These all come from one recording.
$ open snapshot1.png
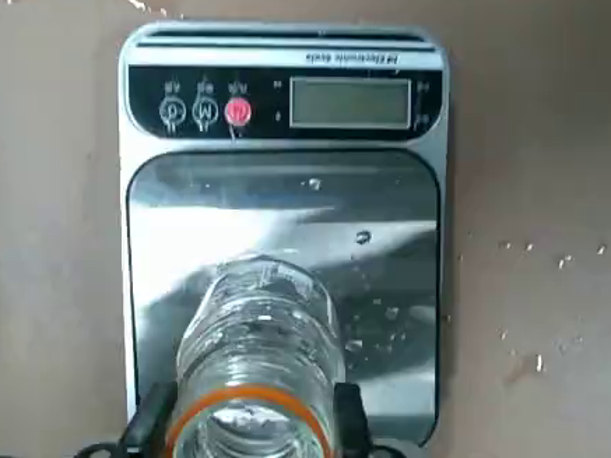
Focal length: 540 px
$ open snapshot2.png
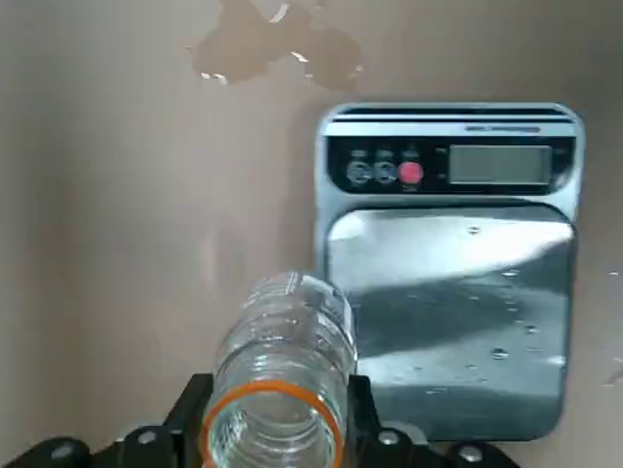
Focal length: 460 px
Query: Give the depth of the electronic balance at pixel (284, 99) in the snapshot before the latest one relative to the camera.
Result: 23.8 cm
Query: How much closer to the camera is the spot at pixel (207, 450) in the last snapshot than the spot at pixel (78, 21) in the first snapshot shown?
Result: 11.9 cm
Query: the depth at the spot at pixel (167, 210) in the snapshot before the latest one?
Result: 23.8 cm
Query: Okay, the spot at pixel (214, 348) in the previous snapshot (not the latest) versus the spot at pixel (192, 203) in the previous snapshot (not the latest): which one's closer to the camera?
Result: the spot at pixel (214, 348) in the previous snapshot (not the latest)
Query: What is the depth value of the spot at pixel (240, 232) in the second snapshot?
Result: 28.7 cm
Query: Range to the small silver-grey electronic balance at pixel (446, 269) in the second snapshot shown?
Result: 26.1 cm
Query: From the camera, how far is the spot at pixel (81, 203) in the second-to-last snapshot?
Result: 25.9 cm
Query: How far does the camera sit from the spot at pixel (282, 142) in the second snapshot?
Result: 27.8 cm
